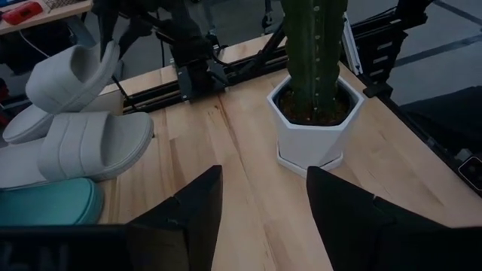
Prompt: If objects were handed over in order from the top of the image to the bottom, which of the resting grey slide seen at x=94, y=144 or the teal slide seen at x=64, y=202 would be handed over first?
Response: the resting grey slide

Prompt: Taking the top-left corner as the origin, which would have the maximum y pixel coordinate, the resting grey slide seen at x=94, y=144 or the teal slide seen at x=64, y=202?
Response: the teal slide

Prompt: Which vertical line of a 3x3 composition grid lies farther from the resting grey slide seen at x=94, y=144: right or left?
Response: right

